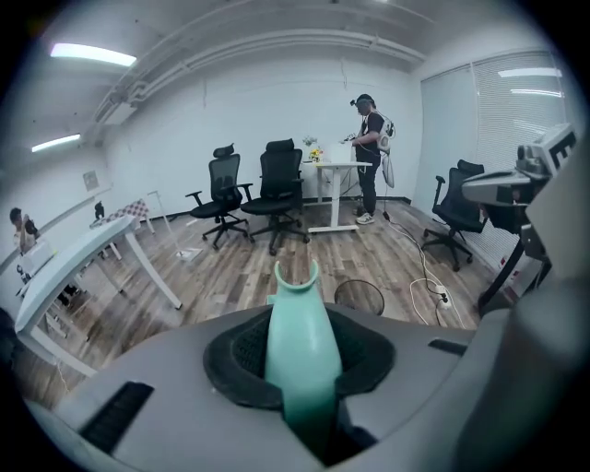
**distance the person at (371, 156) and the point at (359, 297)
Use metres. Use a full sentence.**
The distance of the person at (371, 156) from the point at (359, 297) is about 1.6m.

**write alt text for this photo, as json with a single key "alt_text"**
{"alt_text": "fisheye view of a white-walled room with black office chairs, white tables and a person standing at a desk"}

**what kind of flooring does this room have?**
wood-look planks

**From this vantage point, how far off is the person at (371, 156) (metres)? Use a full sentence.**
In camera coordinates, the person at (371, 156) has a depth of 1.4m.

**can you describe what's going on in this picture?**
it's a wide fisheye view of a bright room with white walls, black office chairs and white tables. someone in dark clothes and a cap stands at a table near the back, and another person is over on the left. in the foreground there's a grey surface with a mint green piece that ends in a curved, open tip.

**Is the distance from the camera to the spot at pixel (289, 197) smaller than the distance from the camera to the spot at pixel (195, 176)? Return a boolean.**
True

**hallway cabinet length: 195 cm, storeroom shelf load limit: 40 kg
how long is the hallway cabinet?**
the hallway cabinet is 195 cm long.

**how much further is the spot at pixel (353, 226) than the point at (359, 297) from the cam
Use metres. Use a full sentence.**
The difference in camera distance, the spot at pixel (353, 226) minus the point at (359, 297), is 0.8m.

